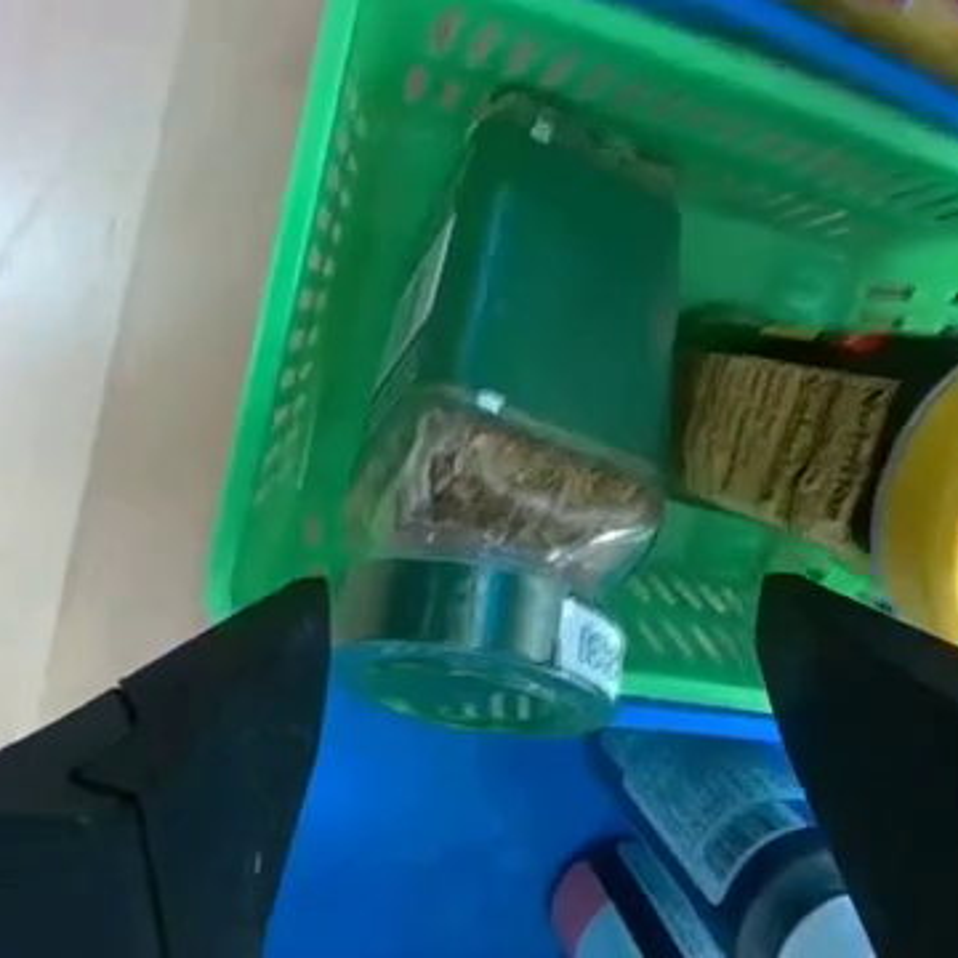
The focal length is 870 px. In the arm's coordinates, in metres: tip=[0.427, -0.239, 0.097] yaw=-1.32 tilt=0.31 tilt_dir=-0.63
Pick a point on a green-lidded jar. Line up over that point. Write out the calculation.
Green-lidded jar: at (506, 488)
Where the gripper would land: (557, 611)
Gap right in the image: about -0.004 m
Gap up in the image: about 0.014 m
Image right, in the arm's axes = (cos(yaw), sin(yaw)) = (cos(-1.32), sin(-1.32)) = (0.248, -0.969)
Image up, in the arm's axes = (-sin(yaw), cos(yaw)) = (0.969, 0.248)
Move = gap right * image right + gap up * image up = -0.004 * (0.248, -0.969) + 0.014 * (0.969, 0.248) = (0.013, 0.007) m
Target = tip + move = (0.427, -0.239) + (0.013, 0.007) = (0.440, -0.232) m
Length of the move = sqrt(0.013^2 + 0.007^2) = 0.015 m
Lined up before the move (within 0.02 m)? 0.015 < 0.02, so yes
